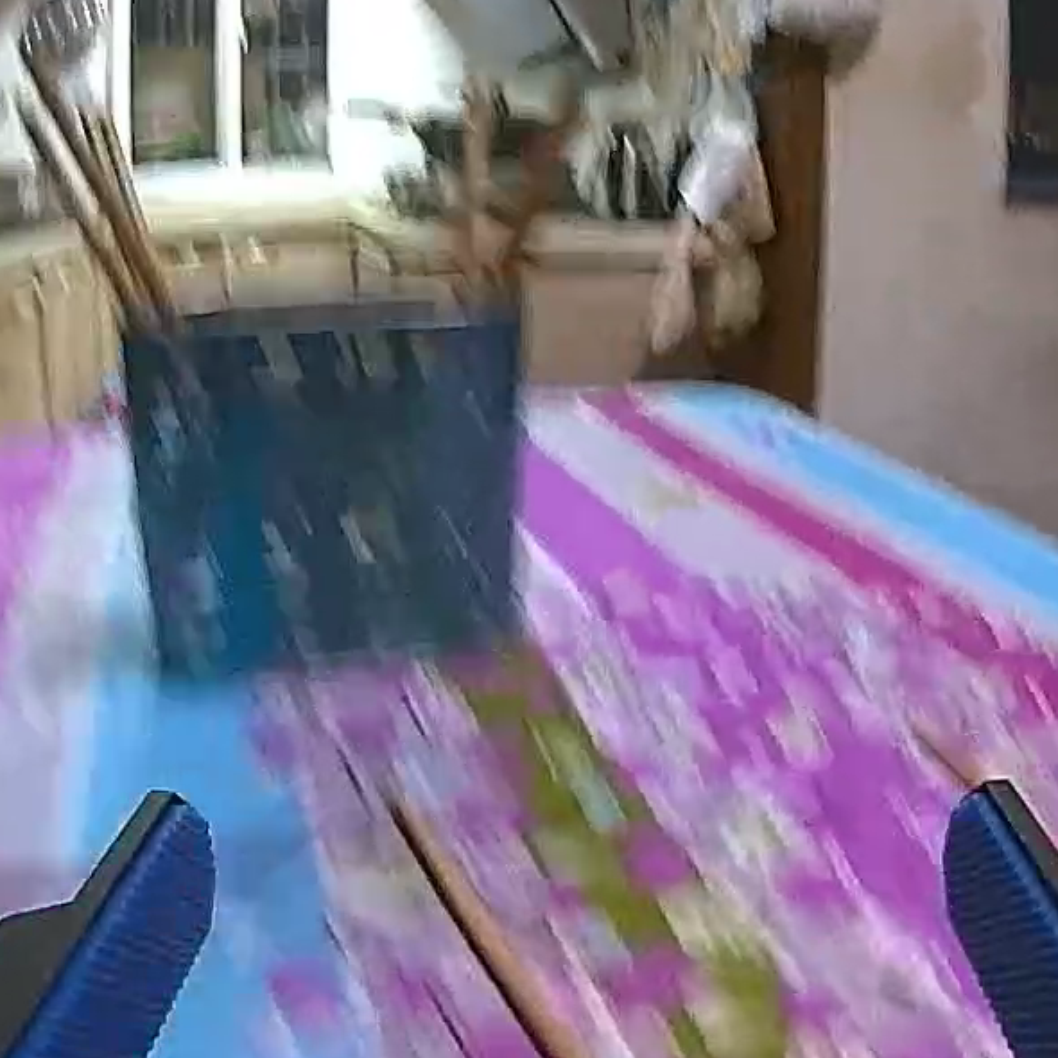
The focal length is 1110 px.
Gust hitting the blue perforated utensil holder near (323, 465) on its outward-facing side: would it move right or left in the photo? right
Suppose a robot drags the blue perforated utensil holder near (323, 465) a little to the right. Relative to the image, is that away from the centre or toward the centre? toward the centre
